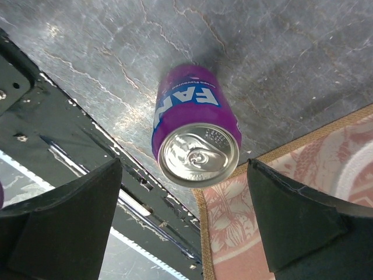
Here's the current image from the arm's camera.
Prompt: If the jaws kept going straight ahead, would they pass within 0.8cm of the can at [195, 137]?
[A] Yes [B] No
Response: B

